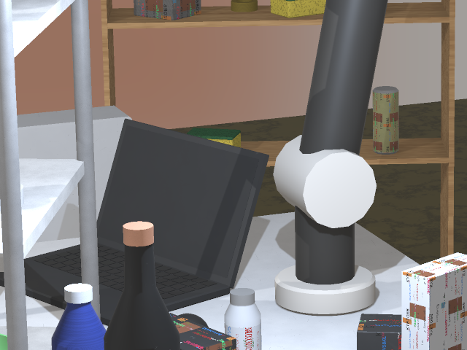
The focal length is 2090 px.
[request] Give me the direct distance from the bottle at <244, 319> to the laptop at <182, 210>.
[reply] 0.42 m
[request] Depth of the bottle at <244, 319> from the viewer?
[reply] 2.49 m
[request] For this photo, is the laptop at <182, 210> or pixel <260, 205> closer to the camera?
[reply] the laptop at <182, 210>
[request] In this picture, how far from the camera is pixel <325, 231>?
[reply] 2.70 m
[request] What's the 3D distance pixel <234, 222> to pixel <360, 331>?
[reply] 0.32 m
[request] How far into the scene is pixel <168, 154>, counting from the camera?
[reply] 2.93 m
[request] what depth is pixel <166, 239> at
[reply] 2.90 m
